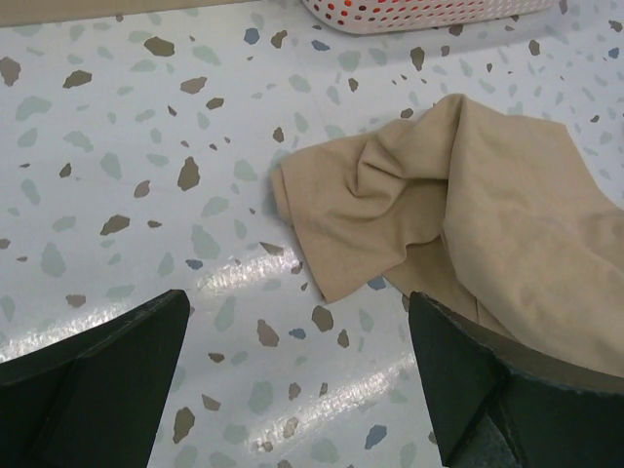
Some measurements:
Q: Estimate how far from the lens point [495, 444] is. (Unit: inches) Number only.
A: 3.1
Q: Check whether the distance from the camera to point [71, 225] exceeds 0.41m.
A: no
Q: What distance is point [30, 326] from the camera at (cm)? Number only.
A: 22.3
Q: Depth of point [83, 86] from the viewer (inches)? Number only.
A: 10.2
